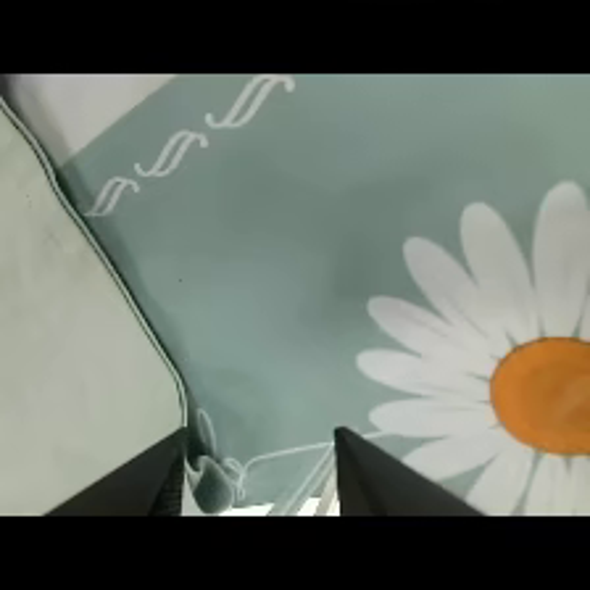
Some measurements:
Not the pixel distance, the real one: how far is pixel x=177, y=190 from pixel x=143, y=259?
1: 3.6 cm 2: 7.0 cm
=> 1
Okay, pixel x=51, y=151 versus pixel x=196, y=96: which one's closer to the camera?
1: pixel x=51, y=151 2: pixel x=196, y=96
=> 2
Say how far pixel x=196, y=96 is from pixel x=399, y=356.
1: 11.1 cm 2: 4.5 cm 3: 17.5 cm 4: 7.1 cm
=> 1
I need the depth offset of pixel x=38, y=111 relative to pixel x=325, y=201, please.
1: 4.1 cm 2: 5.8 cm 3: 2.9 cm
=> 1
